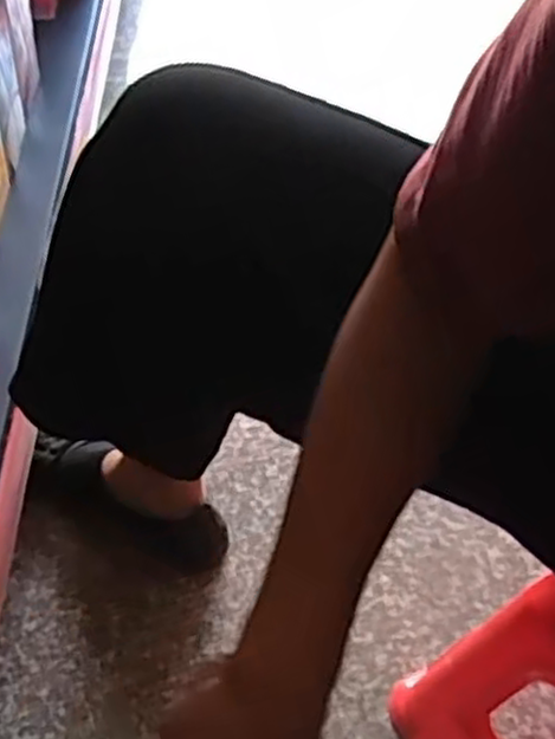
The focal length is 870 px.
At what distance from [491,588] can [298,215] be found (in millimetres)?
495

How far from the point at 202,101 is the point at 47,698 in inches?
20.94

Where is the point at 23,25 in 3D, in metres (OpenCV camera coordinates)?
(-0.301, -0.401, 1.064)

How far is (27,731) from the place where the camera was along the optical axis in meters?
0.727

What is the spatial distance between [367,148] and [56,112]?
28.04 inches

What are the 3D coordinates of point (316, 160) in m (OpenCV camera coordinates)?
(0.023, -0.124, 0.544)

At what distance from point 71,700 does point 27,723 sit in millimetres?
43

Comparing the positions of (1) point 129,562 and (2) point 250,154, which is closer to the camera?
(2) point 250,154

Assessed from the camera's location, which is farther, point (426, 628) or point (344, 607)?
point (426, 628)

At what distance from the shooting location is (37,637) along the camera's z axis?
0.789 m

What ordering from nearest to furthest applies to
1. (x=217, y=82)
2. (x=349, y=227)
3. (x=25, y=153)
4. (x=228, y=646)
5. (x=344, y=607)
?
(x=344, y=607)
(x=217, y=82)
(x=349, y=227)
(x=228, y=646)
(x=25, y=153)

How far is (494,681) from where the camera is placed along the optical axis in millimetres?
636

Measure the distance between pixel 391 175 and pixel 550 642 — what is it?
33.0 cm

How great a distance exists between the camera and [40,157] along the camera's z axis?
105.3 cm

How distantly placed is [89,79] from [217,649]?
76.8cm

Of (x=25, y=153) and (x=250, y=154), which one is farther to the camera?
(x=25, y=153)

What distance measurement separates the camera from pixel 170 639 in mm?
795

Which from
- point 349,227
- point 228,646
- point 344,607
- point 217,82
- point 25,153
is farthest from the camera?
point 25,153

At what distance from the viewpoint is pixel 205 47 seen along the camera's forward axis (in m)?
2.694

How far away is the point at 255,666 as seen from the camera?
41.6 cm

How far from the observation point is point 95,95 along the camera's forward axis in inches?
46.04

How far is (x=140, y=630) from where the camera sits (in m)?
0.800

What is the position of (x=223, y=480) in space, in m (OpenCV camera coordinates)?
(-0.059, 0.120, 0.926)
